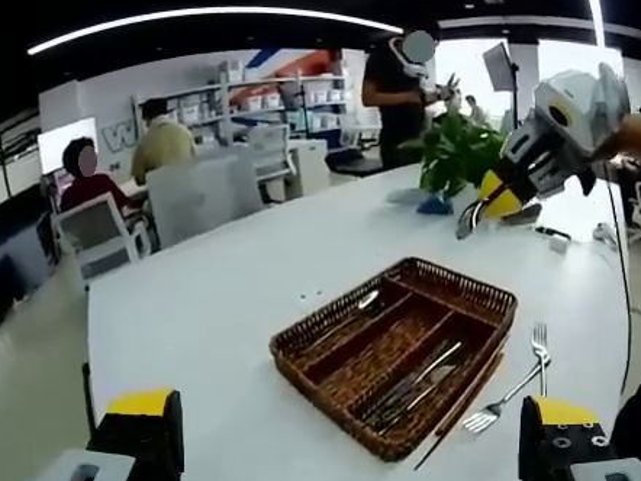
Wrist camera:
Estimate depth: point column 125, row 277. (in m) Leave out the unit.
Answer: 0.794
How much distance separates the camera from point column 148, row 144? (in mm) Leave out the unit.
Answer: 1915
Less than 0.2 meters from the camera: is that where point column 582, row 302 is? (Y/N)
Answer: N
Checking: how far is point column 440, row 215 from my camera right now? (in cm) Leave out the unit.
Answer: 93.0
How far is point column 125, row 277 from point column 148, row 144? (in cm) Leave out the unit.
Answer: 153.9
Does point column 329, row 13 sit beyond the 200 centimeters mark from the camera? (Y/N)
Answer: Y
